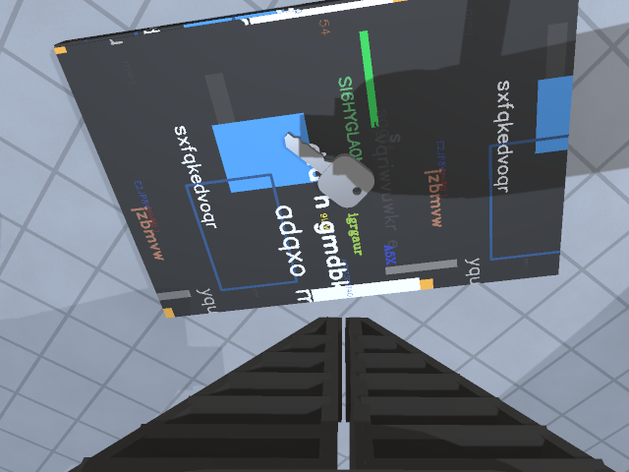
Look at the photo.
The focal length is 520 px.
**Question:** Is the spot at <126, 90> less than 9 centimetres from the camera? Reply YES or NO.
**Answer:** NO

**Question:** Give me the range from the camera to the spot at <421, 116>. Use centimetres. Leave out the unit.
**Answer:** 21.4

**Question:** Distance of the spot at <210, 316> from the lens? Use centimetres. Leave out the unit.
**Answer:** 29.0

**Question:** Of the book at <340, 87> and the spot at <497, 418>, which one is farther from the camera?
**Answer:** book at <340, 87>

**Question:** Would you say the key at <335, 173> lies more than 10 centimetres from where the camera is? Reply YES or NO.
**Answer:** YES

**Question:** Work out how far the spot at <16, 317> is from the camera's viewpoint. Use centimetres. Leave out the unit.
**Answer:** 29.9

